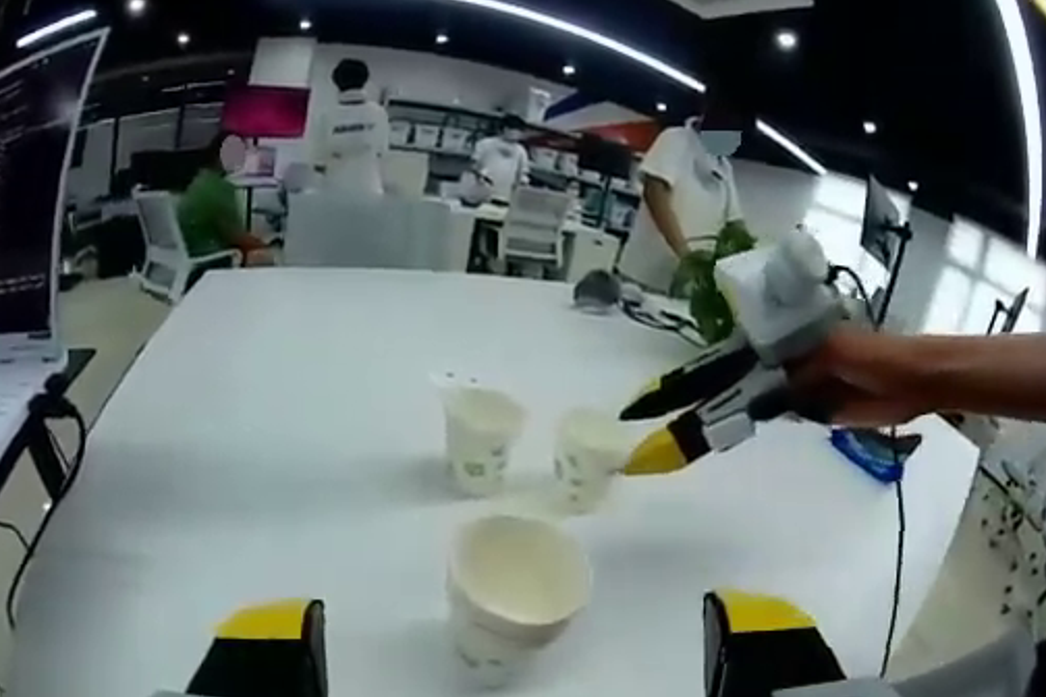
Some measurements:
| true length of the paper cup at [484, 420] | 10.2 centimetres |
